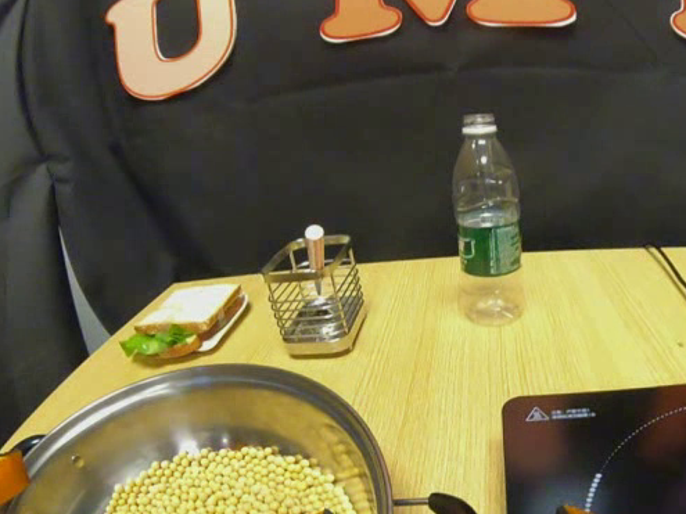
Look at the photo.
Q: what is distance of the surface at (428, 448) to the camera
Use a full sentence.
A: The distance between the lens and the surface at (428, 448) is 29 centimetres.
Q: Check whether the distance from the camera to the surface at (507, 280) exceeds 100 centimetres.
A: Nope
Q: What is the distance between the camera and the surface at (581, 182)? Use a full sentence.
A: The camera is separated from the surface at (581, 182) by 61 centimetres.
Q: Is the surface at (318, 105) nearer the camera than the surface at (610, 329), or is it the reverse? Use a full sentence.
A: Of the surface at (318, 105) and the surface at (610, 329), the camera is closer to the surface at (610, 329).
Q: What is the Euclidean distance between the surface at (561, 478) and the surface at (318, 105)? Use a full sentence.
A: The surface at (561, 478) and the surface at (318, 105) sit about 66 centimetres from each other.
